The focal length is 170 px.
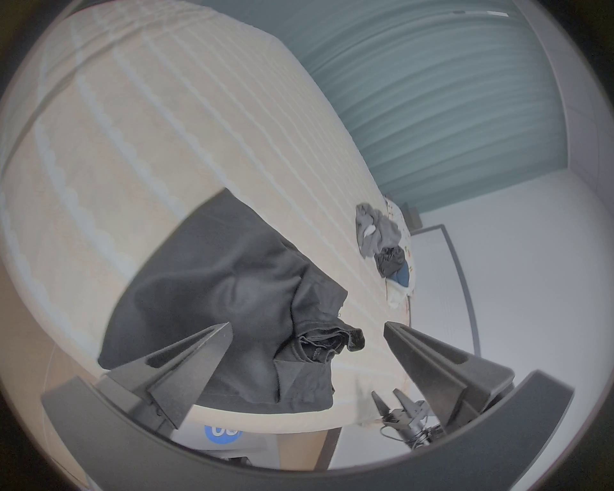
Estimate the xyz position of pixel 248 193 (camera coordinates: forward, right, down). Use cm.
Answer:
(22.0, -8.1, -7.3)

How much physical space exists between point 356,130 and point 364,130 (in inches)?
2.90

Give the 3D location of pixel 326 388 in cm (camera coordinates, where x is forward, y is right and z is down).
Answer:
(22.8, 3.5, 24.5)

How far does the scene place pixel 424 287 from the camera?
1.04 meters

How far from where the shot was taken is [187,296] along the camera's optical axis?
0.12 meters

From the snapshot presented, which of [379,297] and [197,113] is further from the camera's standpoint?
[379,297]

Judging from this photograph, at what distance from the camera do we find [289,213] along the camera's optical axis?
28.2 cm

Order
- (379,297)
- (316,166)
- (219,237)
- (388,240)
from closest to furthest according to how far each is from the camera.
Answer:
(219,237) → (316,166) → (388,240) → (379,297)

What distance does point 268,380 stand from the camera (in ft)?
0.51

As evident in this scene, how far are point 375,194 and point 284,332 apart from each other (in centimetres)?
105.5

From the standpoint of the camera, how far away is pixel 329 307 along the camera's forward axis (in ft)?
0.96

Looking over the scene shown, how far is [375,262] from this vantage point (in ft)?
2.03

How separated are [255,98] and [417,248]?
1.53m

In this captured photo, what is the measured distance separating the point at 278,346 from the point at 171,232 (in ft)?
0.57

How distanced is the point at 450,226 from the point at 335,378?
1678mm

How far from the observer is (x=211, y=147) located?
0.606 feet

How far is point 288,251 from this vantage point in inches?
8.95

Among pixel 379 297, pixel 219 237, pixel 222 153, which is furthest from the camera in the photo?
pixel 379 297

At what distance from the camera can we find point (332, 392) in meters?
0.24

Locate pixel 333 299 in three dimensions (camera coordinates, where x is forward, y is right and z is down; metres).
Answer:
(0.304, 0.052, 0.101)

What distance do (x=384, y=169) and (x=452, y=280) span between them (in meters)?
1.10

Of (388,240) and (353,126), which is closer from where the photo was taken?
(388,240)
